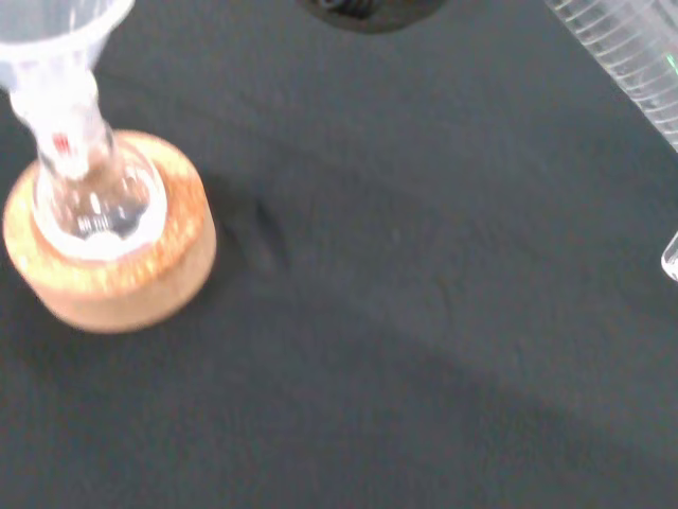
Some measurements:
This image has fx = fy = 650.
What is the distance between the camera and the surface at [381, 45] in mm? about 373 millimetres
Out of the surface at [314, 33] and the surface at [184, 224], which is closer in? the surface at [184, 224]
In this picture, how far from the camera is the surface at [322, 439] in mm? about 252 millimetres
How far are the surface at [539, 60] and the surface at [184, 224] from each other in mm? about 226 millimetres
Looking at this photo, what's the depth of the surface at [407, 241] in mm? about 301 millimetres
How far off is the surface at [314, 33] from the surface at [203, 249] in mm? about 166 millimetres
